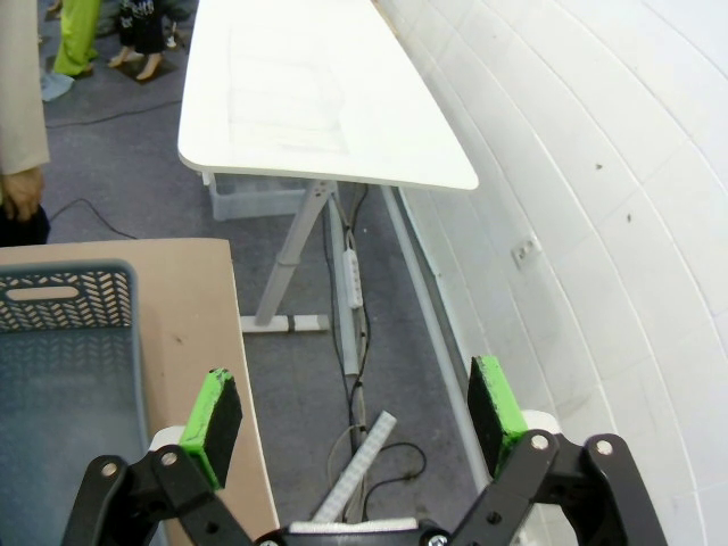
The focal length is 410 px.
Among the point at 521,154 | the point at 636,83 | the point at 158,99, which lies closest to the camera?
the point at 636,83

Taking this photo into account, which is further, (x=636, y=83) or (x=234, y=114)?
(x=636, y=83)

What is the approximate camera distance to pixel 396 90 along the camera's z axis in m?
0.837

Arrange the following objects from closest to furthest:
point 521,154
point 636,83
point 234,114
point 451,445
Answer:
point 234,114 → point 636,83 → point 521,154 → point 451,445

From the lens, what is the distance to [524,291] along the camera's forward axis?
1.275 meters

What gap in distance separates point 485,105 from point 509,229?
0.484 meters

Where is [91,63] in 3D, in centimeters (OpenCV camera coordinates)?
(-181.0, -141.9, 198.8)

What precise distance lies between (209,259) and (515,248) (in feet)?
3.479

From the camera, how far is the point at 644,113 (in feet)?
2.694

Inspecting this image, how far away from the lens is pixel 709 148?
66.8cm

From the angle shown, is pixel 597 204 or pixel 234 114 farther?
pixel 597 204

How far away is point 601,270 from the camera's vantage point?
1.002 metres

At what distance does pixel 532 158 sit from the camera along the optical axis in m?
1.212

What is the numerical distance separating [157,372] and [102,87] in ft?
7.915

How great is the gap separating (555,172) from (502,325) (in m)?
0.555

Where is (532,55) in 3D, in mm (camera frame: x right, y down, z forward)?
(542, -745, 1150)

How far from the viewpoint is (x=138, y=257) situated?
46.7 centimetres

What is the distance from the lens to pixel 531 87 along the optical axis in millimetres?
1175

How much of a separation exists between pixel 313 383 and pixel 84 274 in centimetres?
131.5

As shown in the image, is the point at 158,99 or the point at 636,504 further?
the point at 158,99

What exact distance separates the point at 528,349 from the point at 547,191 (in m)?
0.507

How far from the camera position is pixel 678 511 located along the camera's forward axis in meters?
0.697

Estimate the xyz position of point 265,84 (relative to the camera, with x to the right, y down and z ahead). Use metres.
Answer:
(-0.183, -0.346, 0.660)
